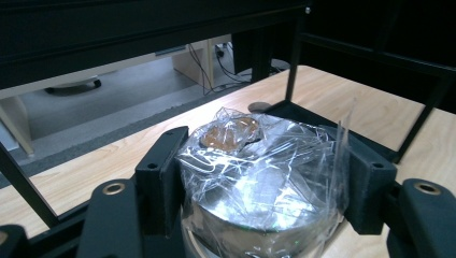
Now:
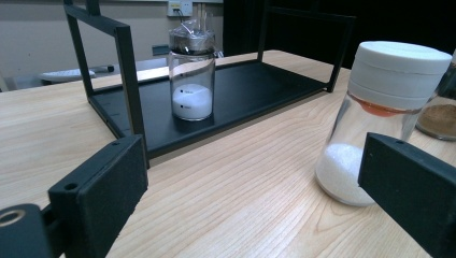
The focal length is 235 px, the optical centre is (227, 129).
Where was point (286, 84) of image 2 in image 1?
hidden
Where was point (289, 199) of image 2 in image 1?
out of view
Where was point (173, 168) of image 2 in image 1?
out of view
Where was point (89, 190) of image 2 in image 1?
on the gripper
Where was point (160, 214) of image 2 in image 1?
out of view
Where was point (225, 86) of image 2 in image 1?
hidden
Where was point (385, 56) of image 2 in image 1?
out of view
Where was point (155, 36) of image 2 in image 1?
hidden
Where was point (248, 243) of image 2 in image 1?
out of view
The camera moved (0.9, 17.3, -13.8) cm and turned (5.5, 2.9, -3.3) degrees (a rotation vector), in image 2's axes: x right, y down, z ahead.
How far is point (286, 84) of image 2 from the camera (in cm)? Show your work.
In image 1: hidden, so can't triangulate
Depth ≈ 53.5 cm
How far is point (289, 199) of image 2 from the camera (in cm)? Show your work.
In image 1: out of view, so can't triangulate
Depth ≈ 25.9 cm
